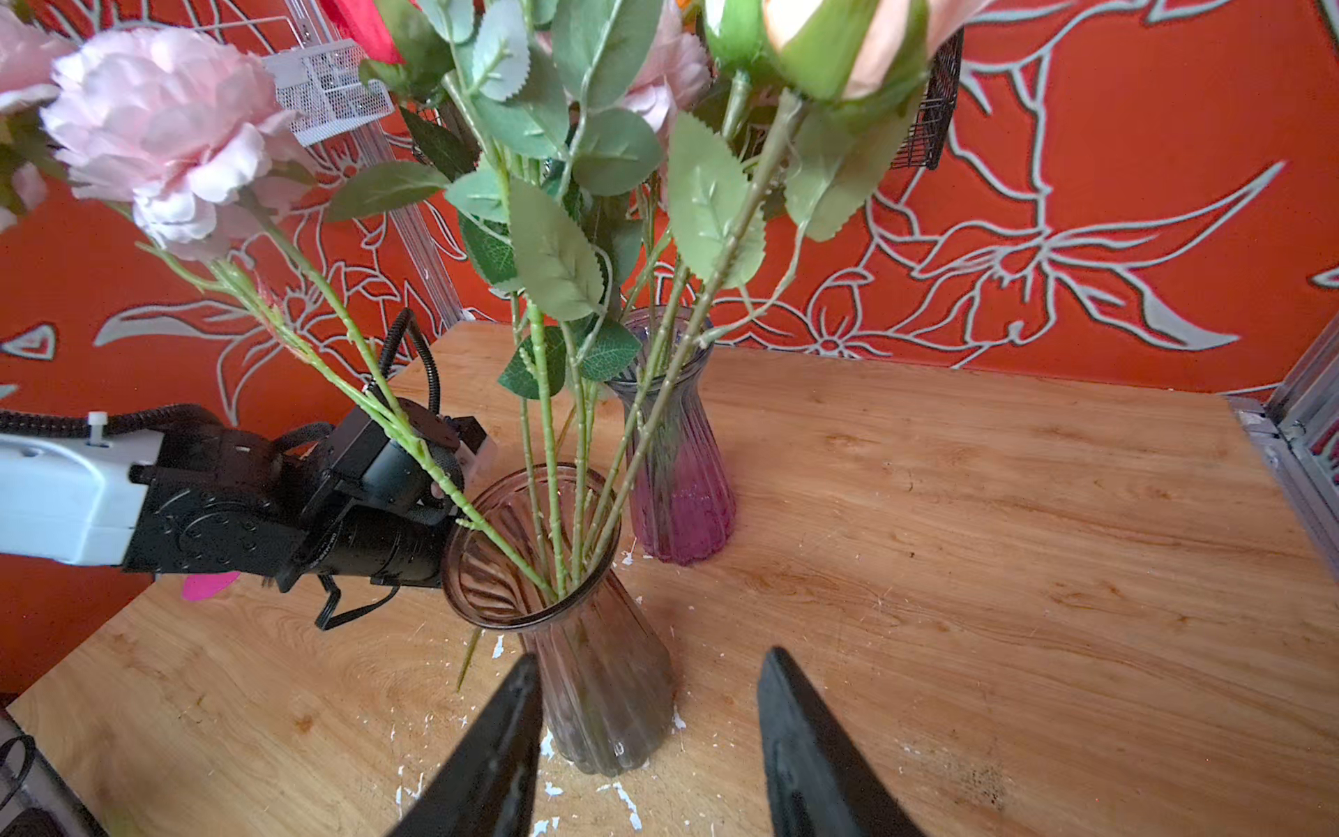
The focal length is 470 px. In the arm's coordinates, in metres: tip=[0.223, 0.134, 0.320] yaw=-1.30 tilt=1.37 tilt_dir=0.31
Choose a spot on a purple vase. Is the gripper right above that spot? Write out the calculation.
Purple vase: at (678, 492)
Where the gripper would land: below the picture
Error right in the picture ≈ -0.025 m
Error up in the picture ≈ 0.242 m
Picture right, in the arm's axes = (cos(yaw), sin(yaw)) = (cos(-1.30), sin(-1.30)) = (0.267, -0.964)
Picture up, in the arm's axes = (-sin(yaw), cos(yaw)) = (0.964, 0.267)
Move = error right × picture right + error up × picture up = -0.025 × (0.267, -0.964) + 0.242 × (0.964, 0.267) = (0.227, 0.089) m
New position = tip + move = (0.223, 0.134) + (0.227, 0.089) = (0.450, 0.223) m
Length of the move = √(0.227² + 0.089²) = 0.244 m
Lined up (within 0.02 m)? 0.244 ≥ 0.02, so no
